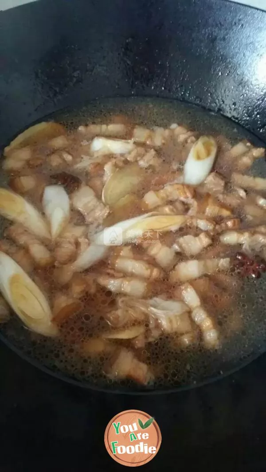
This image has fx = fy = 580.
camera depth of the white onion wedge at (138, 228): 39.0 cm.
